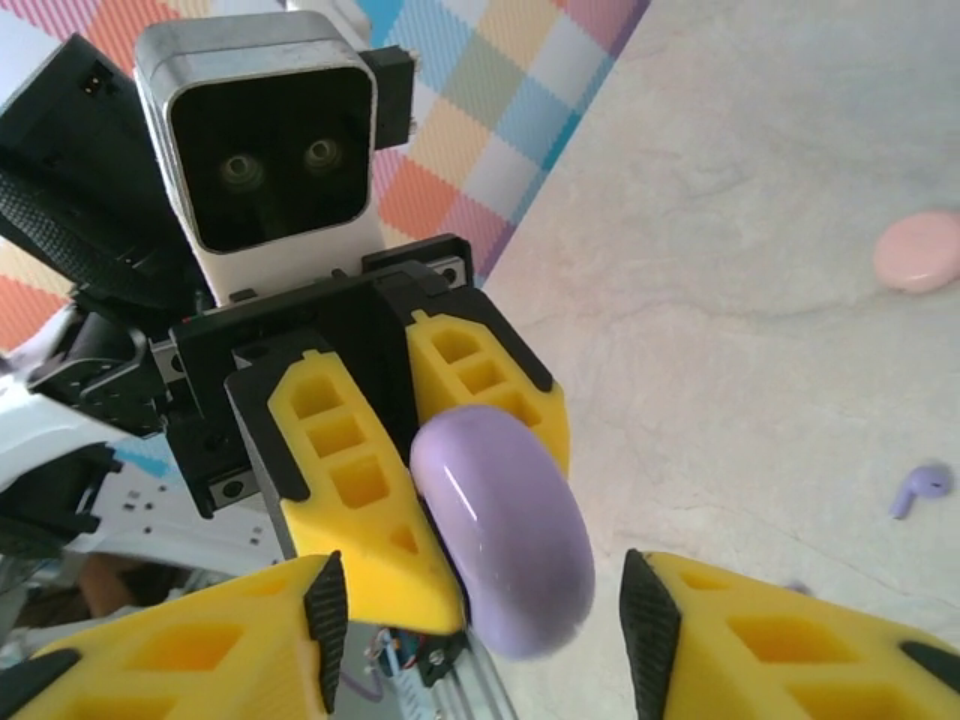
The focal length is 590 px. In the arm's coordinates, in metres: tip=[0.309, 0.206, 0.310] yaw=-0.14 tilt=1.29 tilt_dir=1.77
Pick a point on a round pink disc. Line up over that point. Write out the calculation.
Round pink disc: pixel (918, 251)
Spot straight below the gripper: (522, 594)
Gap right in the image ≈ 0.064 m
Gap up in the image ≈ 0.228 m
Image right, in the arm's axes = (cos(yaw), sin(yaw)) = (cos(-0.14), sin(-0.14)) = (0.990, -0.140)
Image up, in the arm's axes = (-sin(yaw), cos(yaw)) = (0.140, 0.990)
Move = gap right × image right + gap up × image up = 0.064 × (0.990, -0.140) + 0.228 × (0.140, 0.990) = (0.095, 0.217) m
New position = tip + move = (0.309, 0.206) + (0.095, 0.217) = (0.404, 0.423) m
Distance to move = √(0.095² + 0.217²) = 0.237 m
Lined up before the move (within 0.02 m)? 0.237 ≥ 0.02, so no
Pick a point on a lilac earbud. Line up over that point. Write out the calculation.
Lilac earbud: pixel (927, 480)
Spot straight below the gripper: (522, 594)
Gap right in the image ≈ 0.011 m
Gap up in the image ≈ 0.108 m
Image right, in the arm's axes = (cos(yaw), sin(yaw)) = (cos(-0.14), sin(-0.14)) = (0.990, -0.140)
Image up, in the arm's axes = (-sin(yaw), cos(yaw)) = (0.140, 0.990)
Move = gap right × image right + gap up × image up = 0.011 × (0.990, -0.140) + 0.108 × (0.140, 0.990) = (0.026, 0.105) m
New position = tip + move = (0.309, 0.206) + (0.026, 0.105) = (0.335, 0.311) m
Distance to move = √(0.026² + 0.105²) = 0.108 m
Lined up before the move (within 0.02 m)? 0.108 ≥ 0.02, so no
